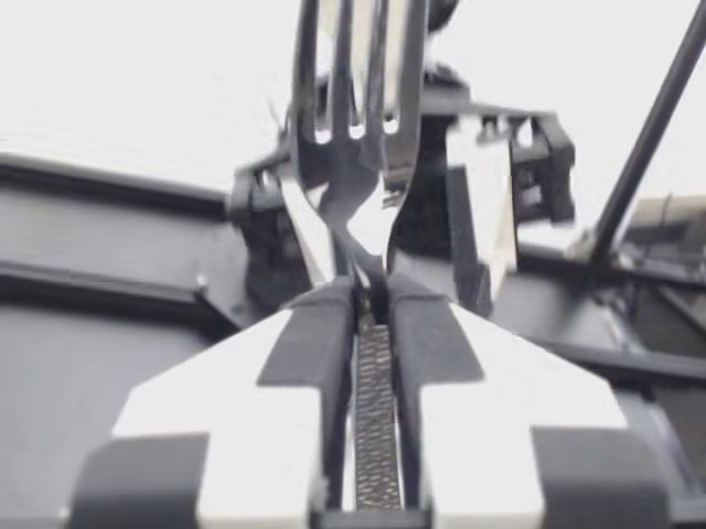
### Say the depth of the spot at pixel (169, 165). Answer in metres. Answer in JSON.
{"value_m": 0.723}

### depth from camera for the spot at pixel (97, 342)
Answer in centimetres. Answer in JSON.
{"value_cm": 50.9}

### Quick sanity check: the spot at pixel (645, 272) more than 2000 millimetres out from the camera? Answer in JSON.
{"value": false}

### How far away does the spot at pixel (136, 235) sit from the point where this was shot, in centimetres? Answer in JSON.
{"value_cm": 61.4}

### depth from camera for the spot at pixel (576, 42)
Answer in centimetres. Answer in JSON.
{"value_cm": 66.4}

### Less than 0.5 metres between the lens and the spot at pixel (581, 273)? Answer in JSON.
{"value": false}

